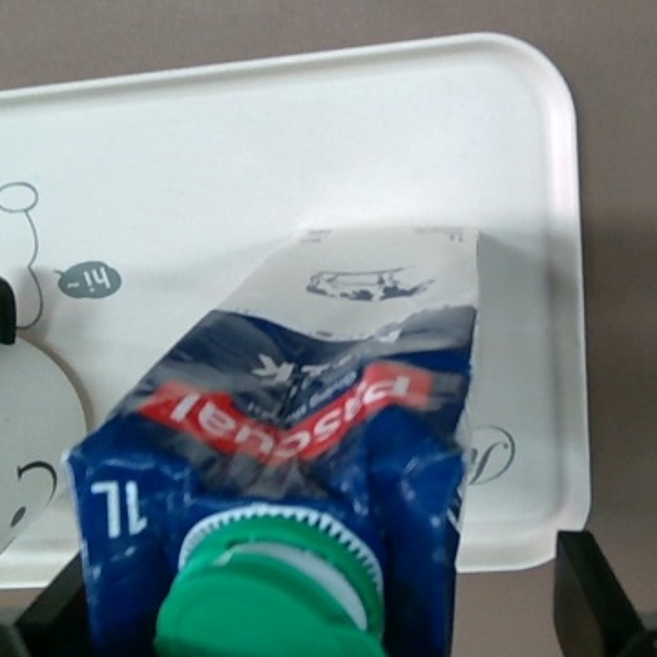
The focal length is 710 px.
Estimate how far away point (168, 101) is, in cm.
27.5
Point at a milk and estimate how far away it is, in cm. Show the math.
Location: (292, 490)
Opposite edges: (72, 476), (464, 476)
Apparent size = 464 − 72 = 392 px
Real size ≈ 5.6 cm
Distance = focal length × real size / apparent size = 710 × 5.6 / 392 = 10.1 cm
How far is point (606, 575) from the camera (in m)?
0.127
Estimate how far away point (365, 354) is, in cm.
14.5
